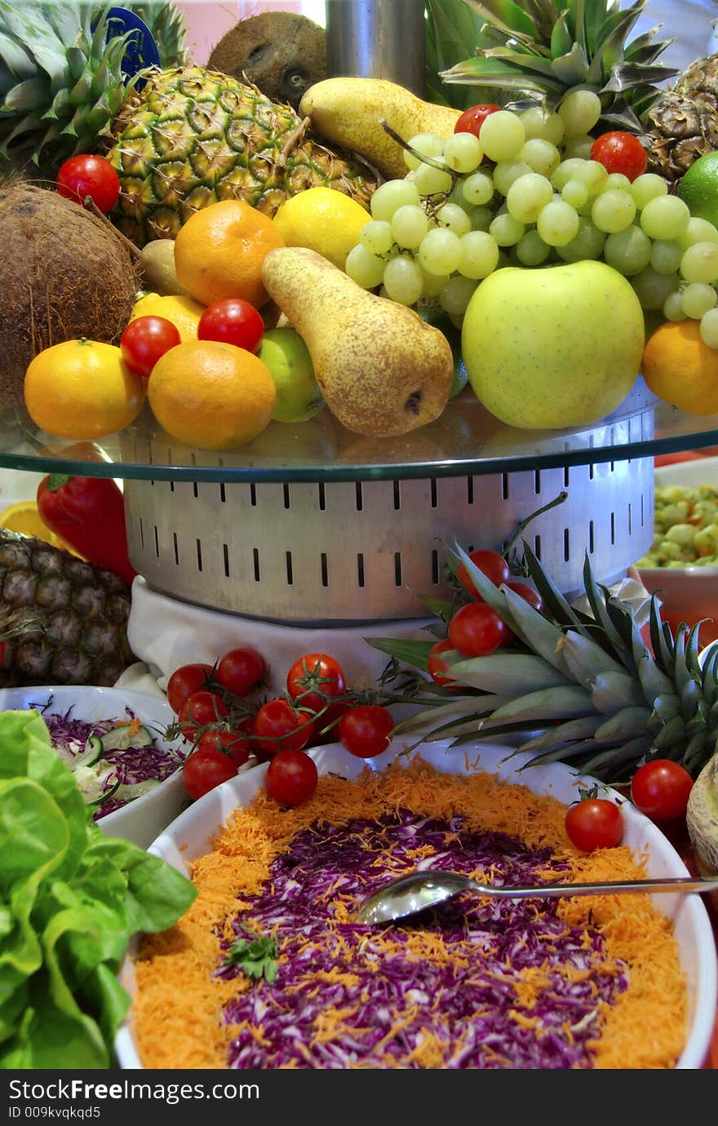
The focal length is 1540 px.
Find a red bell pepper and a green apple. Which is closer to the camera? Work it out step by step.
Red bell pepper: pixel (88, 519), depth ≈ 102.6 cm
Green apple: pixel (554, 343), depth ≈ 70.6 cm
Compare the depths: 70.6 < 102.6
Answer: green apple
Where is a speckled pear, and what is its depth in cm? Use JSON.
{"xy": [361, 346], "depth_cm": 70.4}
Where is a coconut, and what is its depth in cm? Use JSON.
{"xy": [273, 54], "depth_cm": 103.0}
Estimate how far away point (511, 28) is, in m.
0.808
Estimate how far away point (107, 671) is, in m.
0.993
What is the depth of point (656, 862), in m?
0.721
